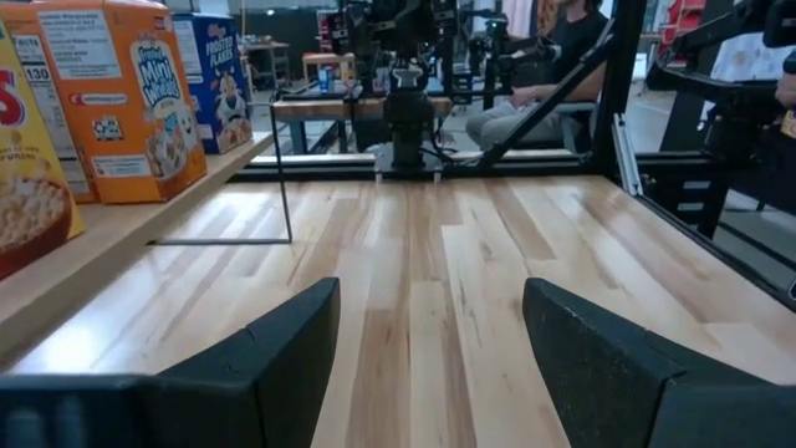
In the plane at right angles to the fingers, the tool must move to align with the orange box at [51, 103] by 0.220 metres to the left and 0.043 metres up.
Lining my fingers up with the blue cereal box at [205, 31] takes a sideways move of 0.183 metres to the left.
Measured along the approach axis, the fingertips are short of the orange box at [51, 103] by 0.152 metres.
